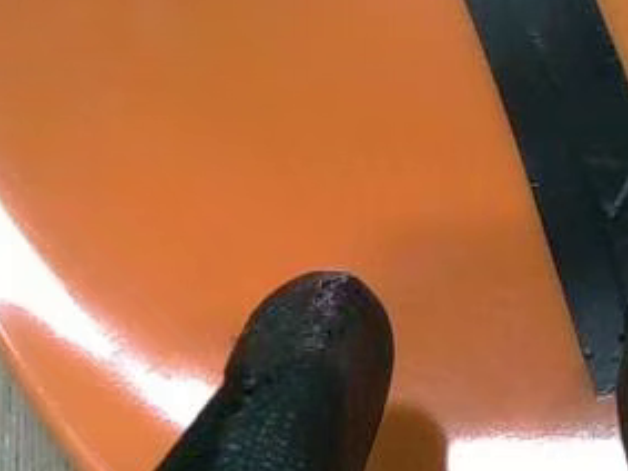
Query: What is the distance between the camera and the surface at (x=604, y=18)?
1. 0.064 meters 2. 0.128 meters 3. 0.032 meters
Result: 2
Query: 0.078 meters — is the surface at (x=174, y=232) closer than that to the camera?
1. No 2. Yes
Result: 1
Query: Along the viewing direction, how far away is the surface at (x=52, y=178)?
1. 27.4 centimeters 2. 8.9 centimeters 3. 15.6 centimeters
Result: 3
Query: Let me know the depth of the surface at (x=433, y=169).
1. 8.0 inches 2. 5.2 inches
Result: 2
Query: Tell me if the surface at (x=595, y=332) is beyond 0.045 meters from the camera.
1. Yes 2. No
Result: 1
